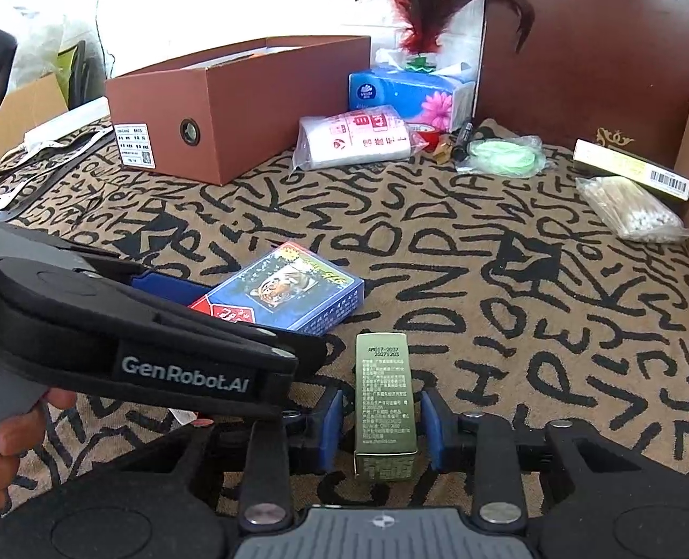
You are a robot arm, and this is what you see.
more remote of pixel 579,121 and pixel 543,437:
pixel 579,121
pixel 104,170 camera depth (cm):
41.9
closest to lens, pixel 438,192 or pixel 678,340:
pixel 678,340
